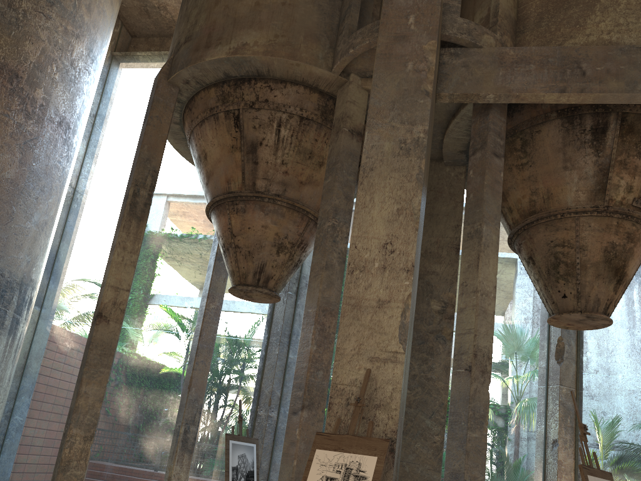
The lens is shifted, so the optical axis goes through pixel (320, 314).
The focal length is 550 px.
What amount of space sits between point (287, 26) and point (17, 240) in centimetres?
540

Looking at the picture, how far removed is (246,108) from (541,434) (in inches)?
1384

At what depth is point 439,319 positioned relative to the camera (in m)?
8.48

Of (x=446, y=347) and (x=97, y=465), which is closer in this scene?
(x=446, y=347)

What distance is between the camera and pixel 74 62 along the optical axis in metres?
9.86

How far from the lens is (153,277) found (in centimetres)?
4428

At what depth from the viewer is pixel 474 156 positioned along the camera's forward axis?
22.9ft

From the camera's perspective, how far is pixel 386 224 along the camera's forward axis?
5.23 m

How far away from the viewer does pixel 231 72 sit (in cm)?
769

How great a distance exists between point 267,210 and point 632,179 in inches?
191

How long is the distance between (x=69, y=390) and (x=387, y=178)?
3385cm

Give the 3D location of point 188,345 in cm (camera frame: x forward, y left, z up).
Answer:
(3938, 948, -218)

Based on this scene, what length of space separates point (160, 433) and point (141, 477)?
520 centimetres

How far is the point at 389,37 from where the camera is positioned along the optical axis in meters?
5.83

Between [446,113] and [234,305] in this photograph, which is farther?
[234,305]

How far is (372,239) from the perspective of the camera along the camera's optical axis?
205 inches

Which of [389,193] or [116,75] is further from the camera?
[116,75]

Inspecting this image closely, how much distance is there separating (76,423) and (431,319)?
518cm

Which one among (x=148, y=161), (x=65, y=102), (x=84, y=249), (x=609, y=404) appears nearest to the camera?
(x=148, y=161)

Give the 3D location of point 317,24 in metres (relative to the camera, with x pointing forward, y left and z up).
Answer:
(7.49, 0.05, 3.95)

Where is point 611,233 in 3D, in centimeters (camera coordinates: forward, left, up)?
(708, -374, 104)

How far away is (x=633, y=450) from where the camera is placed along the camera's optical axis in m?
43.2

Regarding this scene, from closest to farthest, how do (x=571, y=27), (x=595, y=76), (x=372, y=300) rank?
(x=372, y=300), (x=595, y=76), (x=571, y=27)
